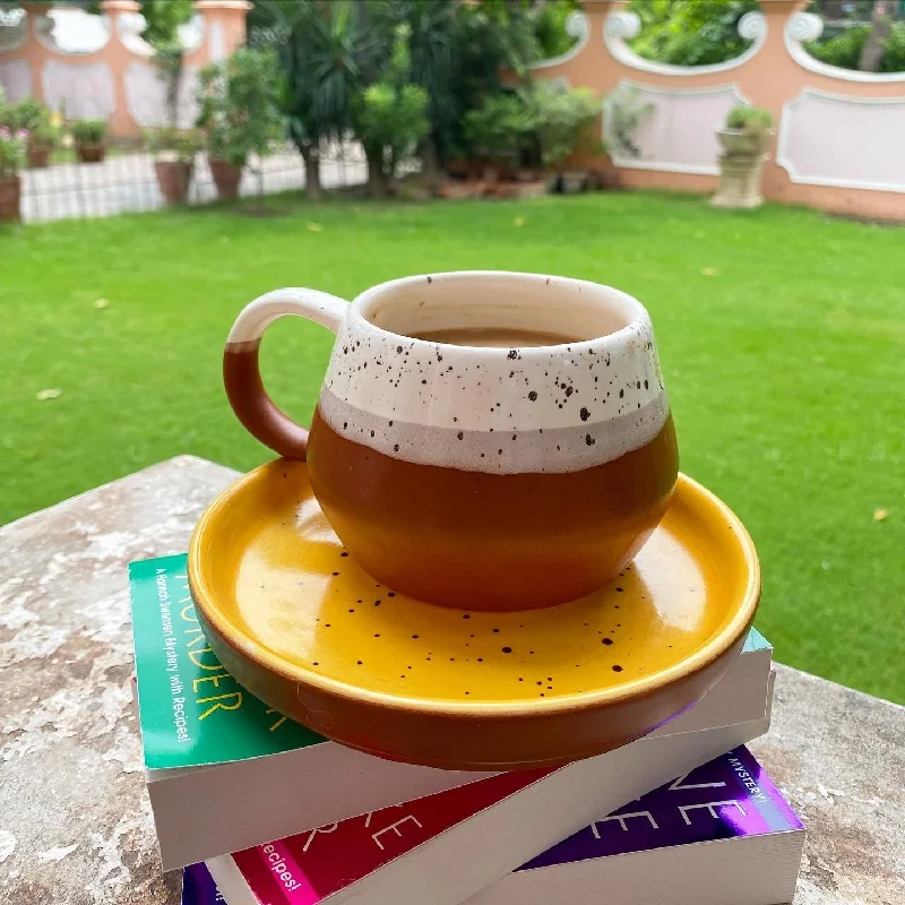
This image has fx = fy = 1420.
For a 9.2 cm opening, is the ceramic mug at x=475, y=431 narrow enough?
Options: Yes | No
No
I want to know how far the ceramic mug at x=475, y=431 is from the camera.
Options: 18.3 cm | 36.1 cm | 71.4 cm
36.1 cm
